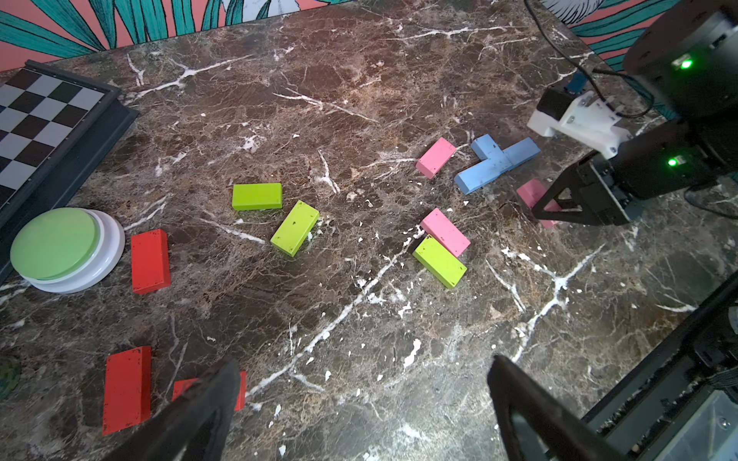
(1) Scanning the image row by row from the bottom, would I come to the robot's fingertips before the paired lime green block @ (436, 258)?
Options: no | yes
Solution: yes
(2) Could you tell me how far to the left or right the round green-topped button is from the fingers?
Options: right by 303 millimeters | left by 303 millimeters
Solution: left by 303 millimeters
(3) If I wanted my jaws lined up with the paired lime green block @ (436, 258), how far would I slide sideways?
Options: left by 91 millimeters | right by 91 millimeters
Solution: right by 91 millimeters
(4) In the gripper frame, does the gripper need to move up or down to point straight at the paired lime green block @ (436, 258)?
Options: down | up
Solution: down
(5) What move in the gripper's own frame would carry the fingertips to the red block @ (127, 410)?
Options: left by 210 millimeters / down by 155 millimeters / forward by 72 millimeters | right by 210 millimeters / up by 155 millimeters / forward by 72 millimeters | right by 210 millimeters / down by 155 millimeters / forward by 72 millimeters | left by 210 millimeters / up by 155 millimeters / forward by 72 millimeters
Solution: left by 210 millimeters / down by 155 millimeters / forward by 72 millimeters
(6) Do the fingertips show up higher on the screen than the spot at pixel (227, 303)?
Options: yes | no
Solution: no
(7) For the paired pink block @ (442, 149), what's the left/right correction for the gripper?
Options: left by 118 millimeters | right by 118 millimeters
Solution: right by 118 millimeters
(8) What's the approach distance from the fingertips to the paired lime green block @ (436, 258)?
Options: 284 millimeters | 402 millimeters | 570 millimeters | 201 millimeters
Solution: 201 millimeters
